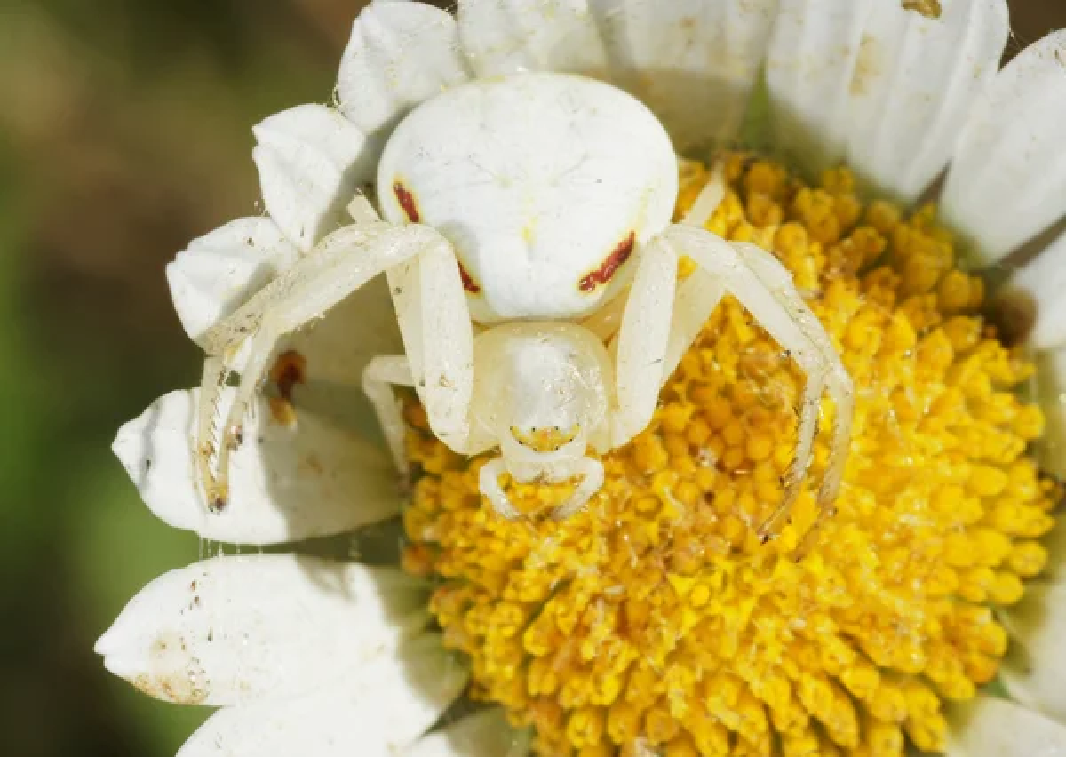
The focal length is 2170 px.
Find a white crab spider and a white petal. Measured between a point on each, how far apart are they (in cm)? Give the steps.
White crab spider: pixel (535, 286), depth ≈ 4.1 cm
White petal: pixel (260, 626), depth ≈ 4.2 cm
Difference in the image plane ≈ 0.8 cm
Depth difference = 4.2 − 4.1 = 0.1 cm
Straight-line distance = √(difference in the image plane² + depth difference²) = √(0.8² + 0.1²) = 0.8 cm
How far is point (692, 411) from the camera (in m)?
0.041
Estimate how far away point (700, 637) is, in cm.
4.1
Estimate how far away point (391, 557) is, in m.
0.045
